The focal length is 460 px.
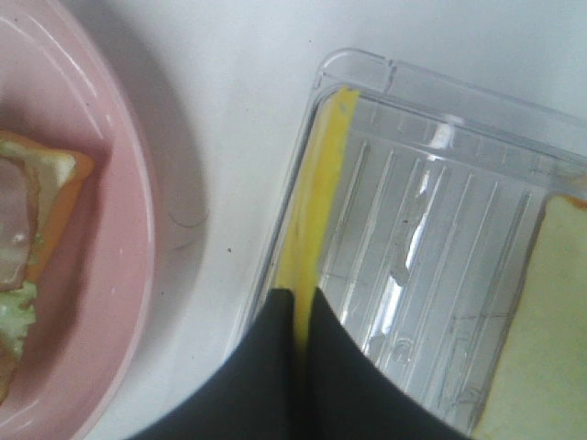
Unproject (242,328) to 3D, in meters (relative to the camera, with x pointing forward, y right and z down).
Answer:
(0.182, -0.020, 0.050)

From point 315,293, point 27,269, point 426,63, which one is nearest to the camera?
point 315,293

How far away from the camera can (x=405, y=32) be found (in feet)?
0.56

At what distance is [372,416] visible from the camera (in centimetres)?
6.5

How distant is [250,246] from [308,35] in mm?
82

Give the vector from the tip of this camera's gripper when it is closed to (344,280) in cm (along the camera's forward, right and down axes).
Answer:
(5.9, 2.0, -0.1)

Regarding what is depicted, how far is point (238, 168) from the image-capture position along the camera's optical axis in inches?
6.85

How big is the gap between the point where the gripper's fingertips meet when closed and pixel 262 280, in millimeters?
60

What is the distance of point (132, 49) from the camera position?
0.17 m

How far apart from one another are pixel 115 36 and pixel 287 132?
0.232 ft

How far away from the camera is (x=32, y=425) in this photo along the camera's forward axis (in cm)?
17.0

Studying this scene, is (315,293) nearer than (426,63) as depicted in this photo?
Yes

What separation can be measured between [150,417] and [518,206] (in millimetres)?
167

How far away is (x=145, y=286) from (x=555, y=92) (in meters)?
0.16

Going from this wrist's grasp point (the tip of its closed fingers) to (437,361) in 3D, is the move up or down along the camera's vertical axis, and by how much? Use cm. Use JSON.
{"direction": "down", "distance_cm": 3.2}

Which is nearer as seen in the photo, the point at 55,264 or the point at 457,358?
the point at 55,264

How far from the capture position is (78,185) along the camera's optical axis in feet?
0.52

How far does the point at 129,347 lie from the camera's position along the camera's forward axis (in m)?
0.15

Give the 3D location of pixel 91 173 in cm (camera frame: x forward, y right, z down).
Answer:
(16.3, -7.1, -1.0)

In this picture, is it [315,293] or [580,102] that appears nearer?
[315,293]

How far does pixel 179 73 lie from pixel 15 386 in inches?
5.20

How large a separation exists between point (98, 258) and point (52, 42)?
2.99 inches

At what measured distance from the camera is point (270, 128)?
0.566ft

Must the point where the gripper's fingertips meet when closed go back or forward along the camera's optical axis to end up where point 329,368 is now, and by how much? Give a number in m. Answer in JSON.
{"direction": "back", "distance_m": 0.040}

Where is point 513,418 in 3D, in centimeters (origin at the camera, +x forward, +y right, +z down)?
(16.5, 7.8, 7.7)

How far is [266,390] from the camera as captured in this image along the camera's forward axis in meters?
0.07

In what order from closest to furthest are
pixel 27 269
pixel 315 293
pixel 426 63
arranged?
1. pixel 315 293
2. pixel 27 269
3. pixel 426 63
